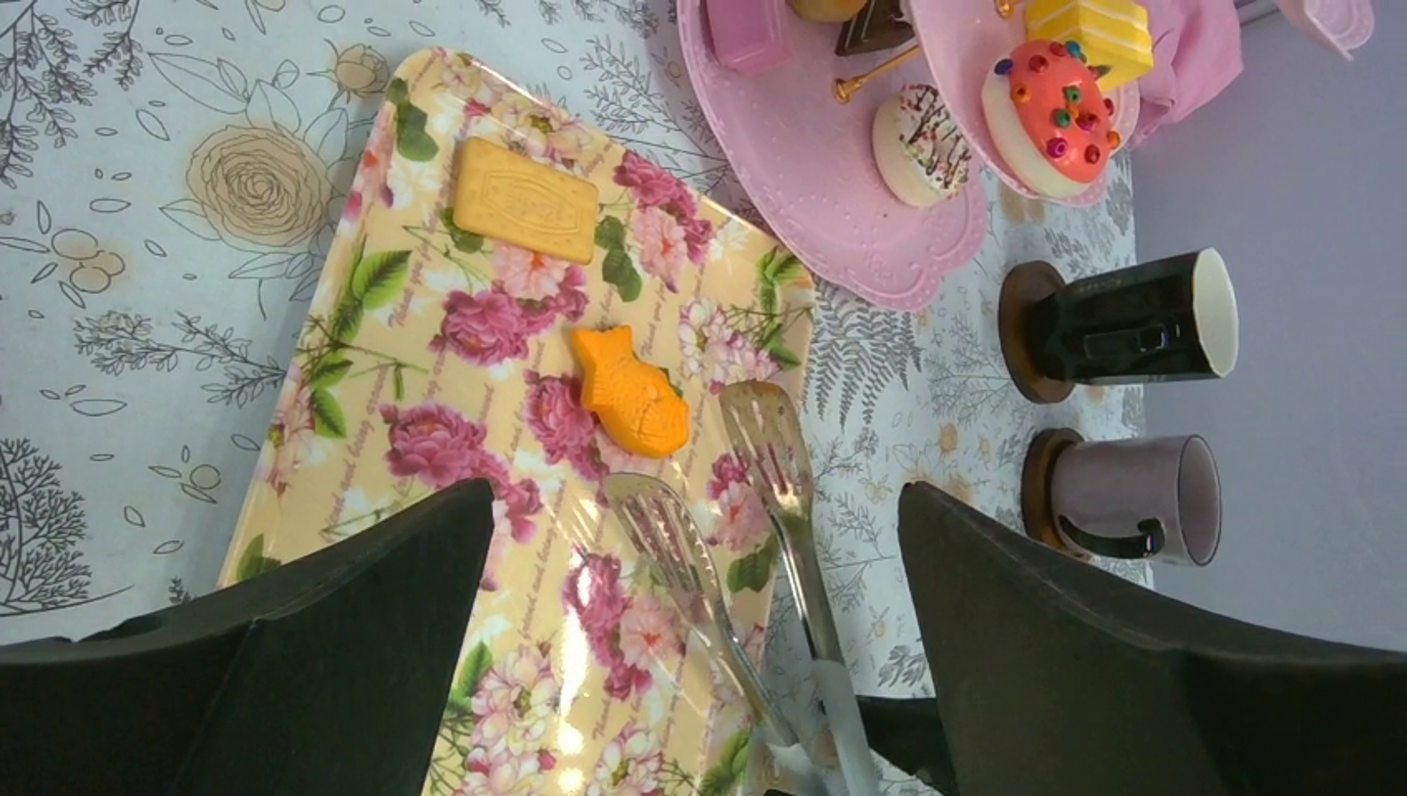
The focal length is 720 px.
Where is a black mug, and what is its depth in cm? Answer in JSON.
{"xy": [1135, 324], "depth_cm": 44.6}
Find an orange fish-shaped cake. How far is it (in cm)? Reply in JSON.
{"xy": [637, 405], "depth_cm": 28.1}
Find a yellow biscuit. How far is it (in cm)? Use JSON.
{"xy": [525, 206], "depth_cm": 26.9}
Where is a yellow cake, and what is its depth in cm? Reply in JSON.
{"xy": [1110, 33], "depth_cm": 33.0}
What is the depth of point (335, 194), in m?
0.238
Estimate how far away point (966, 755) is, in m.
0.112
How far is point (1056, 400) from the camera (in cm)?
53.5
